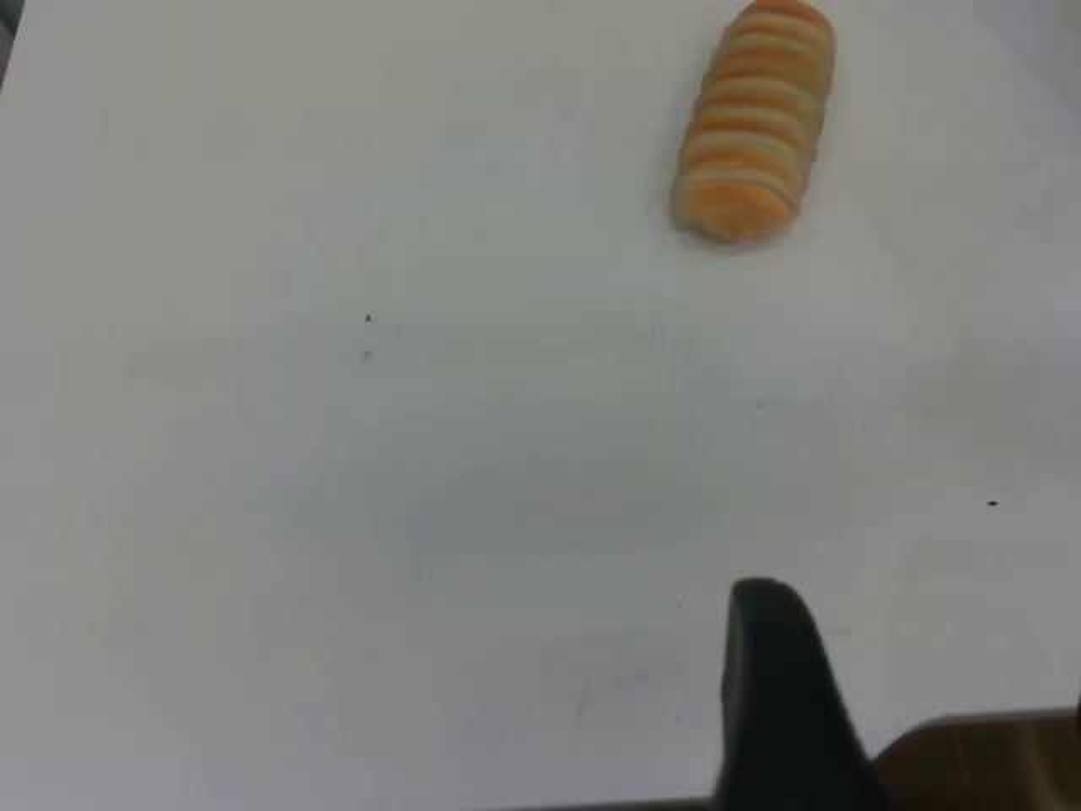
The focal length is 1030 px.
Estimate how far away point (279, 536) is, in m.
0.457
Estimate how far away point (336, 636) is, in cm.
43.6
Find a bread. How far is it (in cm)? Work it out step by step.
Position in the image: (749, 152)
Opposite edges: (697, 101), (818, 137)
Size in pixels = √((818 − 697)² + (137 − 101)²) = 126 px
True size ≈ 6.3 cm
Depth = focal length × true size / size in pixels = 1030 × 6.3 / 126 = 51.5 cm
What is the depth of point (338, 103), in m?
0.572
